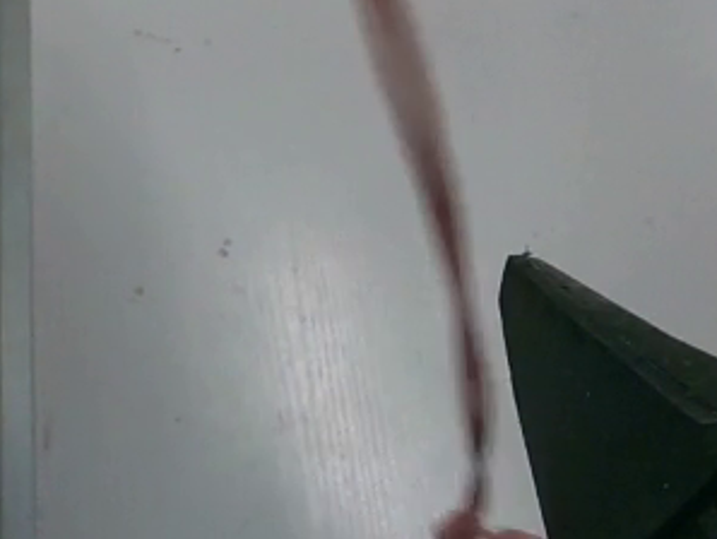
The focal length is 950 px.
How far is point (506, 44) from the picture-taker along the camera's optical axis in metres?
0.460

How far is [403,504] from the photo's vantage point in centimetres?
35.5

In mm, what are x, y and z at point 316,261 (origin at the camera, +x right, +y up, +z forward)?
(-18, 4, 401)

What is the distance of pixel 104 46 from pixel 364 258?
0.572 feet

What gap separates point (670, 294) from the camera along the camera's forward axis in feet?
1.306

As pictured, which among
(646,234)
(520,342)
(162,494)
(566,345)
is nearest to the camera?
(566,345)

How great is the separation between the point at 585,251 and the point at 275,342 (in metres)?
0.135

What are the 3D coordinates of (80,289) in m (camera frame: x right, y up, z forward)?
(-0.117, -0.009, 0.391)

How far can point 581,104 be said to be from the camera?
0.443 meters

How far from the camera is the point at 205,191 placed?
1.362ft

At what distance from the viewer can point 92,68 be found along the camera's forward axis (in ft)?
1.466

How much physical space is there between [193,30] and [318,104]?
7.9 centimetres

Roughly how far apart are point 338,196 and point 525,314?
28.0 centimetres

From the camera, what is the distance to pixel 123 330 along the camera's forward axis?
38.3 centimetres

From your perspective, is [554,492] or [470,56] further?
[470,56]

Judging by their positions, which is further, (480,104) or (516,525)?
(480,104)

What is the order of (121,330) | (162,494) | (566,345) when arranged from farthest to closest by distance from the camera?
(121,330) → (162,494) → (566,345)

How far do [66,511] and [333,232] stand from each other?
15.4cm

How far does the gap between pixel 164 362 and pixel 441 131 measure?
0.162 meters

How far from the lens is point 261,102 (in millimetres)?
439

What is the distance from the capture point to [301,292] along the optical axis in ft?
1.291

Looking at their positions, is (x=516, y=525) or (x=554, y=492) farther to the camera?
(x=516, y=525)

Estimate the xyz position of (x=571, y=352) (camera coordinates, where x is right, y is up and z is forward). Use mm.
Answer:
(26, -10, 121)
